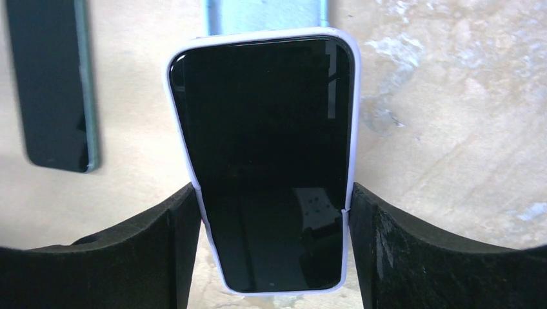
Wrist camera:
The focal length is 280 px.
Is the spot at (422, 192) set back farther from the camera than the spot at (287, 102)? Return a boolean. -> True
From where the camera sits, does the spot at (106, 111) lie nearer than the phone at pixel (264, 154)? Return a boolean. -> False
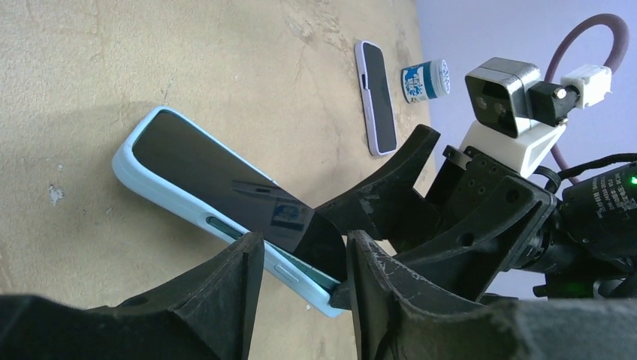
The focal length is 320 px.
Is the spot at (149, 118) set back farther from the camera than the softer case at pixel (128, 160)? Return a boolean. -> True
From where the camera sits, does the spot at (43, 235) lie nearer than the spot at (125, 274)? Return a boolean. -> True
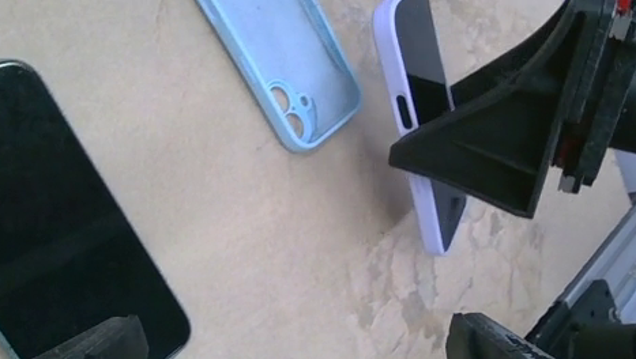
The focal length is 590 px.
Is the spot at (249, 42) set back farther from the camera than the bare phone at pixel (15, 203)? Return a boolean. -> True
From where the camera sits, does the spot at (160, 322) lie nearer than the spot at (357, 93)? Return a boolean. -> True
